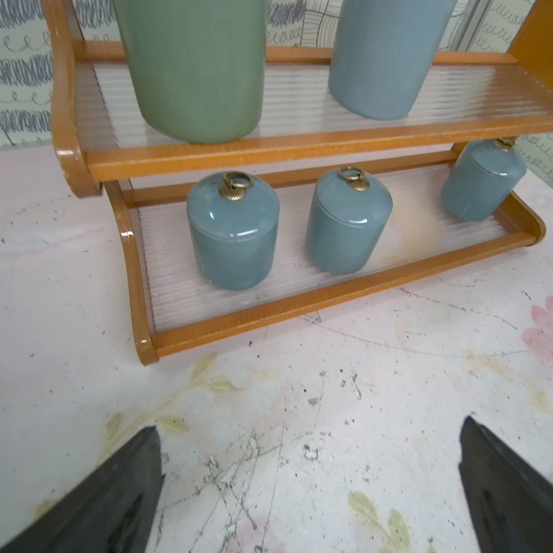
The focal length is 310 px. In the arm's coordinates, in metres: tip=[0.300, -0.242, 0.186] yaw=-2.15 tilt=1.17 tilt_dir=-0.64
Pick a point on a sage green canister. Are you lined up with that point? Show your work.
Sage green canister: pixel (194, 44)
Going straight down, the gripper lands at: (275, 502)
Error right in the picture ≈ -0.066 m
Error up in the picture ≈ 0.154 m
Picture right, in the arm's axes = (cos(yaw), sin(yaw)) = (cos(-2.15), sin(-2.15)) = (-0.547, -0.837)
Picture up, in the arm's axes = (-sin(yaw), cos(yaw)) = (0.837, -0.547)
Move = error right × picture right + error up × picture up = -0.066 × (-0.547, -0.837) + 0.154 × (0.837, -0.547) = (0.165, -0.029) m
Goal = tip + move = (0.300, -0.242) + (0.165, -0.029) = (0.465, -0.271) m
Distance to move = √(0.165² + (-0.029)²) = 0.168 m
Lined up (within 0.02 m)? 0.168 ≥ 0.02, so no
